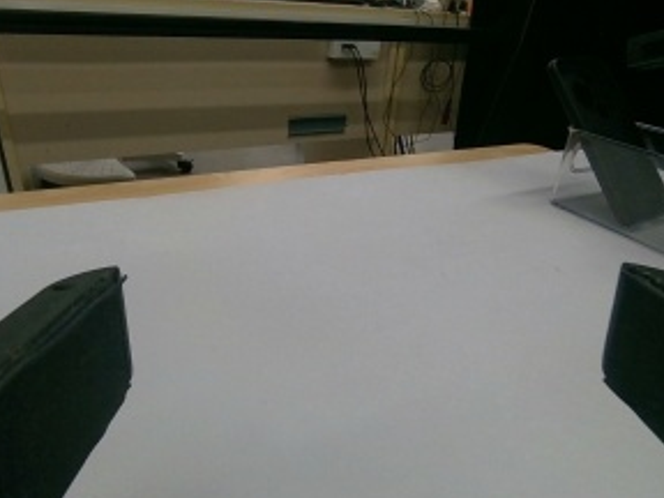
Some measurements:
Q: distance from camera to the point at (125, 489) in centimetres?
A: 18.1
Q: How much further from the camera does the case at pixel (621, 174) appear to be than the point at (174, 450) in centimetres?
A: 22.2
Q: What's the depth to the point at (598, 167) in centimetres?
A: 43.6
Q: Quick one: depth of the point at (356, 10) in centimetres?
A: 152.9
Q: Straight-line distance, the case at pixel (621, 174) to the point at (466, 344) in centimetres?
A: 24.6
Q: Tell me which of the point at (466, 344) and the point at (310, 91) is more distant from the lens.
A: point at (310, 91)
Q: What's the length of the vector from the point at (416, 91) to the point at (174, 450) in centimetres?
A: 174.5
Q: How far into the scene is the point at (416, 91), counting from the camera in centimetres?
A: 178.2
